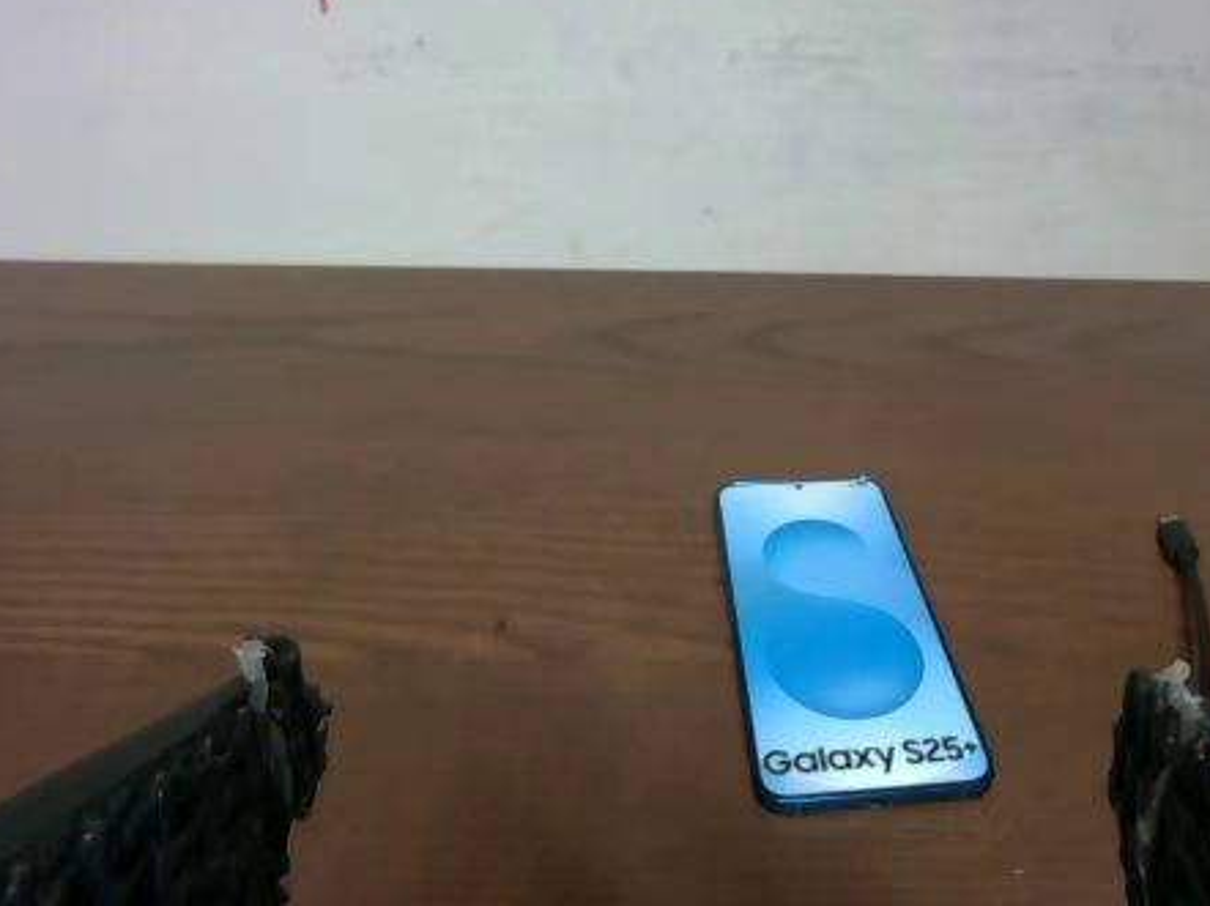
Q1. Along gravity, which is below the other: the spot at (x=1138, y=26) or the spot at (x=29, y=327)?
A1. spot at (x=29, y=327)

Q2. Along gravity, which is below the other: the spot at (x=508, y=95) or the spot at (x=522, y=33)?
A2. spot at (x=508, y=95)

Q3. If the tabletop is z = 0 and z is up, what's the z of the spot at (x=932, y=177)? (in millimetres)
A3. 69

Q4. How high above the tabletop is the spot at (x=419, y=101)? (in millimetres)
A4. 109

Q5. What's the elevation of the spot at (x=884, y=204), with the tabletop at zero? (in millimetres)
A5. 50

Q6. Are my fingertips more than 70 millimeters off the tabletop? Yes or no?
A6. yes

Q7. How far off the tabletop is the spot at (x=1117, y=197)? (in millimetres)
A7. 57

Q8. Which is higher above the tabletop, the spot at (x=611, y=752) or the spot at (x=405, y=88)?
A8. spot at (x=405, y=88)

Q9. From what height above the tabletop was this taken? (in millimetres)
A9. 243

